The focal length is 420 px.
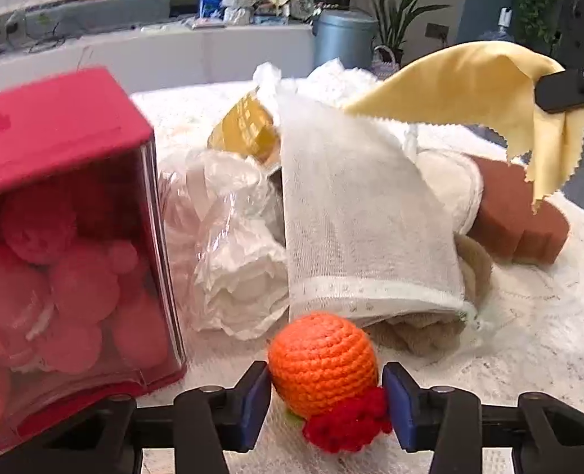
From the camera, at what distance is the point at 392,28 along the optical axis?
1.79 meters

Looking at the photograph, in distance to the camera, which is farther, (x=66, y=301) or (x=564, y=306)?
(x=564, y=306)

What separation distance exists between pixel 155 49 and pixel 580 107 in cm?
157.2

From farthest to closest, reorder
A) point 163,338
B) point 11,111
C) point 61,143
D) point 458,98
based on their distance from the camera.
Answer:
point 458,98 > point 163,338 > point 11,111 > point 61,143

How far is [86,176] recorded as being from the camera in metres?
0.11

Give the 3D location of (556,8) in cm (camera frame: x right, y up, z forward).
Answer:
(153.7, 143.5, 187.3)

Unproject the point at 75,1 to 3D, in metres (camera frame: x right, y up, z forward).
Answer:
(-0.912, 0.987, 1.364)

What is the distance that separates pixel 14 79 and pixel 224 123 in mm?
1438

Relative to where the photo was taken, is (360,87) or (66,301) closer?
(66,301)

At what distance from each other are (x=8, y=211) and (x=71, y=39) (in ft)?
5.64

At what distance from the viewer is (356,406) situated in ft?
0.39

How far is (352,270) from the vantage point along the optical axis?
174 mm

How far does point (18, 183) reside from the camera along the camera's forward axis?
98 mm

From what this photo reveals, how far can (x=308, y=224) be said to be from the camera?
0.605 feet

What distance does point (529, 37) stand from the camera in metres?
2.10

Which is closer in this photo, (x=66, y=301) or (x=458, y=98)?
(x=66, y=301)

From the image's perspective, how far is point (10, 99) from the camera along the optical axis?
13.9 centimetres

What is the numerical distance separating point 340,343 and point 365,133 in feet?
0.47

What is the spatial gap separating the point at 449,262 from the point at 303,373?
0.10m

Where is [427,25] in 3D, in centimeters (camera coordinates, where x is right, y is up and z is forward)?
(72.9, 121.0, 206.0)

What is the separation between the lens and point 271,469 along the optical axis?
148 mm

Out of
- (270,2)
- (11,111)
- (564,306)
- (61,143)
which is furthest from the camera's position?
(270,2)

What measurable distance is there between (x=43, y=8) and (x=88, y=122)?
1.80 m
